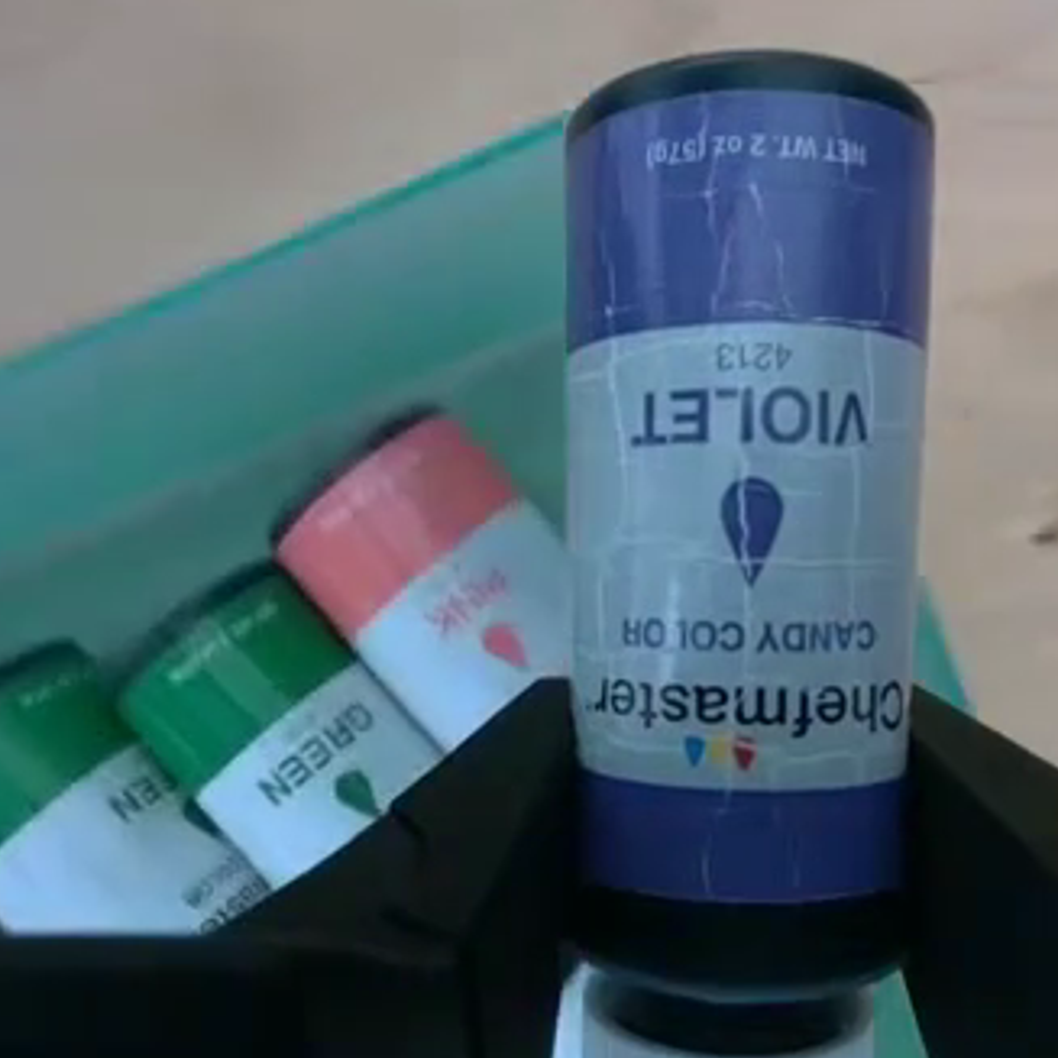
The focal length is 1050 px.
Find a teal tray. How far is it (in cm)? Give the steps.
Pixel: (21, 509)
Endpoints: (23, 357), (140, 628)
Size in pixels = √((140 − 23)² + (628 − 357)²) = 295 px
True size ≈ 5.4 cm
Depth = focal length × true size / size in pixels = 1050 × 5.4 / 295 = 19.2 cm
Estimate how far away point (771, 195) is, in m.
0.08
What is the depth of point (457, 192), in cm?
19.2
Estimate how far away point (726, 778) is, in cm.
8.3
